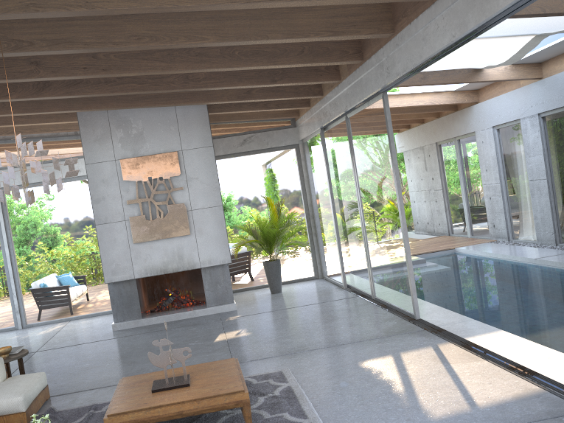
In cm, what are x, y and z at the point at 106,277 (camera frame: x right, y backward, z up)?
(-279, -1026, -105)

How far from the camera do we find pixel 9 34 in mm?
6118

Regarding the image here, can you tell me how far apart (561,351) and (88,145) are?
291 inches

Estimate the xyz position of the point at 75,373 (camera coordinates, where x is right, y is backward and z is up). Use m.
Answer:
(-2.45, -7.62, -1.93)

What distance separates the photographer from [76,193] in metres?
12.3

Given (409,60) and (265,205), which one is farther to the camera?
(265,205)

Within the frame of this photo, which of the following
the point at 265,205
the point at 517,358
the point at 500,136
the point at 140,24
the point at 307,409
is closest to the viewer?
the point at 307,409

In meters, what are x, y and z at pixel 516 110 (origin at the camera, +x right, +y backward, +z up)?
(4.58, -13.03, 1.96)

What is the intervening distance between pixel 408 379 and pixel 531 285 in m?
4.46

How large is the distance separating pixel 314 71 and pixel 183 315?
4370 millimetres

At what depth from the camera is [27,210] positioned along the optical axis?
12151 millimetres

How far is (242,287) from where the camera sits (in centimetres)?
1272

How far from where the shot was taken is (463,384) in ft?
17.1

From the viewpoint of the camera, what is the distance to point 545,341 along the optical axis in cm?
634

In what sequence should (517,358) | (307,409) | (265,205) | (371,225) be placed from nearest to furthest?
(307,409)
(517,358)
(371,225)
(265,205)

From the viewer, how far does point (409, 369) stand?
230 inches

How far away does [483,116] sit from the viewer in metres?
14.4

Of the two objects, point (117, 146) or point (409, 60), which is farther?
point (117, 146)

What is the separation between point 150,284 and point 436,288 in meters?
5.39

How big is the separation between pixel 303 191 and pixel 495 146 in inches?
174

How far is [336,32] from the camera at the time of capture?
656cm

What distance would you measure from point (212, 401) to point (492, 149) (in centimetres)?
1114

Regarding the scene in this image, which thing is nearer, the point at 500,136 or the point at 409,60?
the point at 409,60
